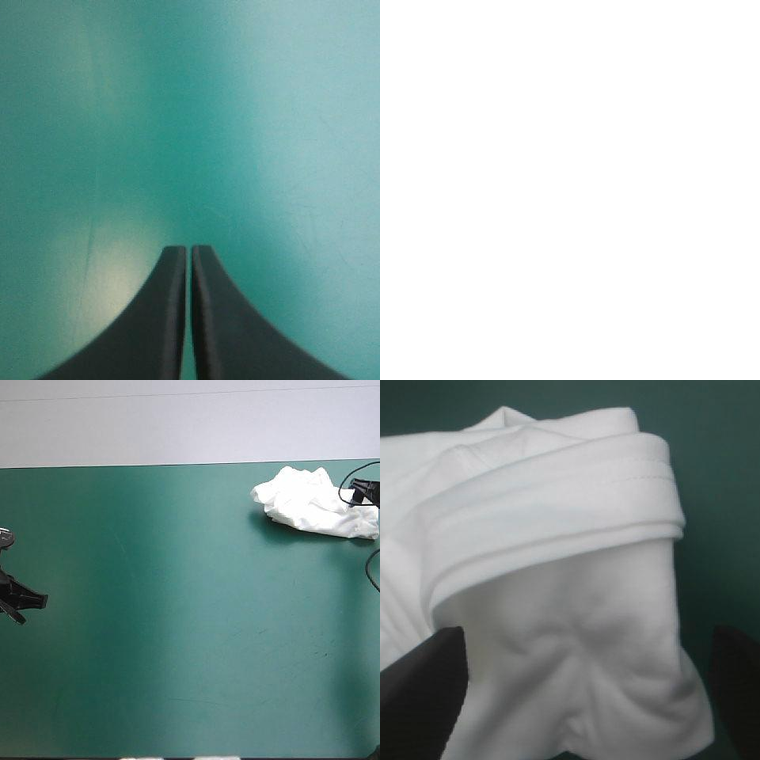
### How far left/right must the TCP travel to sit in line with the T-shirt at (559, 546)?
9 millimeters to the left

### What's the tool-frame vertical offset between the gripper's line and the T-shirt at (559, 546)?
27 millimeters up

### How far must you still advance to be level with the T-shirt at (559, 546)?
25 millimeters

